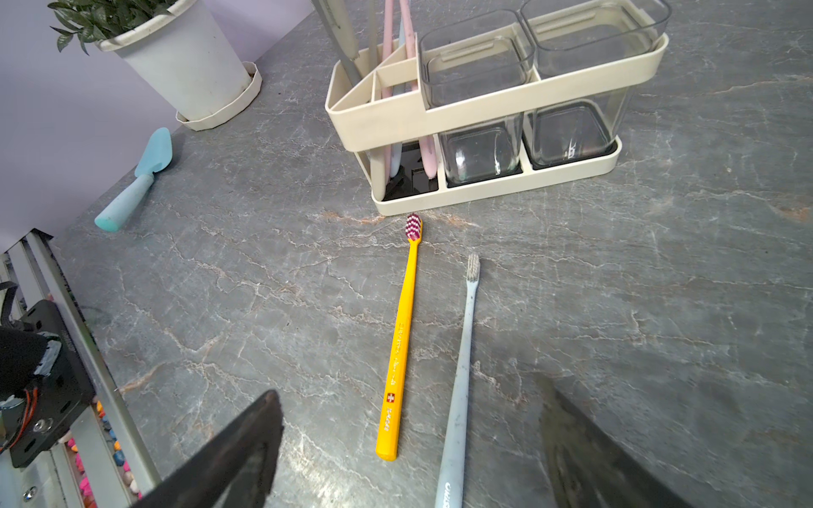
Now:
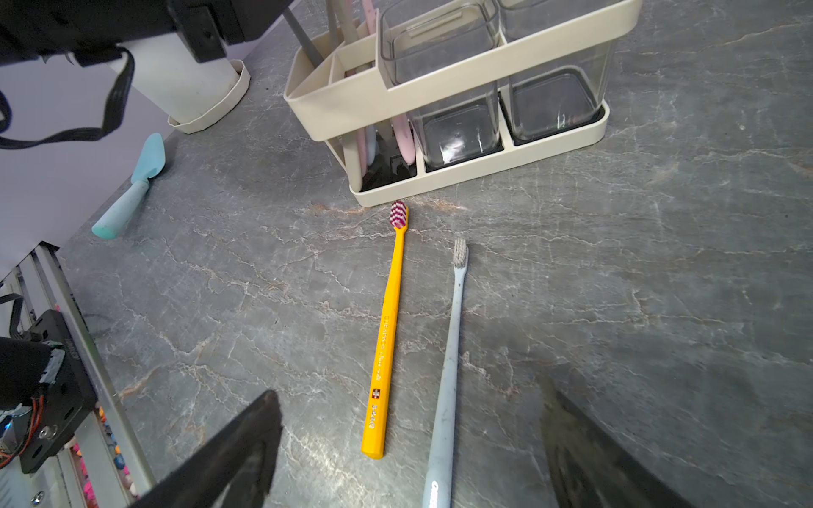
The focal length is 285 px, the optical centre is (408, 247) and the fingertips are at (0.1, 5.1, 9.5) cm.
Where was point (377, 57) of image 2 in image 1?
[419, 80]
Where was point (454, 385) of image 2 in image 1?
[466, 392]
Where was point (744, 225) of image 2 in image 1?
[730, 257]
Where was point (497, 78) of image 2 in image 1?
[526, 109]
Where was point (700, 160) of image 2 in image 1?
[692, 196]
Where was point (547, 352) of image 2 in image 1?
[554, 365]
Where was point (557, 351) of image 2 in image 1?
[562, 364]
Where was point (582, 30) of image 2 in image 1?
[607, 75]
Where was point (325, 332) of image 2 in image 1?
[338, 336]
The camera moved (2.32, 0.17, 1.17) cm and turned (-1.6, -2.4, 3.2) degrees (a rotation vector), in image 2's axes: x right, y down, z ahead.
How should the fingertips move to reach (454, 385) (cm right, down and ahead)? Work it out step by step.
In image 1: (466, 392)
Lens distortion: small
Without the rotation = (466, 392) rotated by (1.6, 2.4, -3.2) degrees = (485, 380)
Shift in x = 485 - 454 = 31 px
Pixels from centre = 485 - 408 = 77 px
Depth = (focal length * move right - pixels from centre * move ahead) / shift = (285 * 2.32 - 77 * 1.17) / 31 = (661.2 - 90.09) / 31 = 571.11 / 31 = 18.4 cm
Right of the camera ≈ 3.0 cm
Down from the camera ≈ 8.3 cm
Offset = (right, down, depth) - fingertips = (3.0, 8.3, 18.4) - (0.1, 5.1, 9.5) = (2.9, 3.2, 8.9) cm
Is that point where the fingertips would close? no
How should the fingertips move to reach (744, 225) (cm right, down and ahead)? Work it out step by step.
In image 1: (730, 257)
Lens distortion: small
Without the rotation = (730, 257) rotated by (1.6, 2.4, -3.2) degrees = (758, 230)
Shift in x = 758 - 744 = 14 px
Pixels from centre = 758 - 408 = 350 px
Depth = (focal length * move right - pixels from centre * move ahead) / shift = (285 * 2.32 - 350 * 1.17) / 14 = (661.2 - 409.5) / 14 = 251.7 / 14 = 18.0 cm
Right of the camera = (x - centre x) * depth / focal length = (744 - 408) * 18.0 / 285 = 21.2 cm
Down from the camera = (y - centre y) * depth / focal length = (225 - 247) * 18.0 / 285 = -1.4 cm
Offset = (right, down, depth) - fingertips = (21.2, -1.4, 18.0) - (0.1, 5.1, 9.5) = (21.1, -6.5, 8.5) cm
Is that point where the fingertips would close? no
